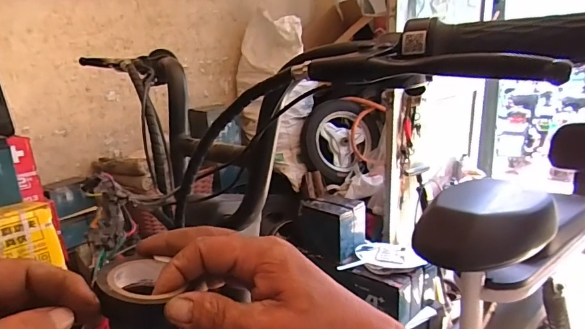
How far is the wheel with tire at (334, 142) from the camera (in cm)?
186.7
